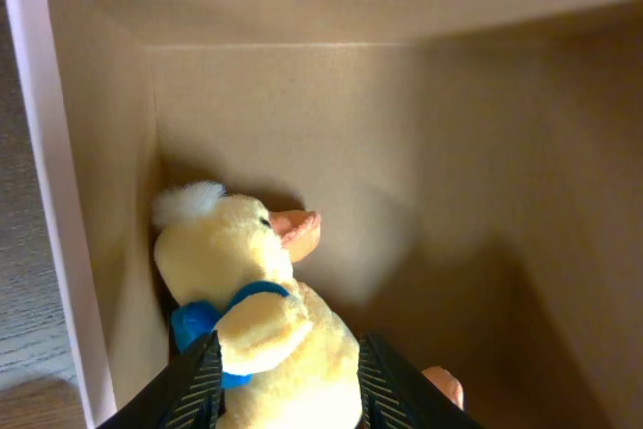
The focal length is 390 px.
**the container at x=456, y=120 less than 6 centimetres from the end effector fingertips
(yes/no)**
No.

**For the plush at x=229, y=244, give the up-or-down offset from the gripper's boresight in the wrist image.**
Up 0.1 centimetres.

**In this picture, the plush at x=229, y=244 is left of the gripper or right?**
Left.

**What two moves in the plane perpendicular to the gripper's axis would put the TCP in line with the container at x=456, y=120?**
Right 8.0 centimetres, up 3.1 centimetres.

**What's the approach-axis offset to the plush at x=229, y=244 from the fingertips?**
About 5.0 centimetres.

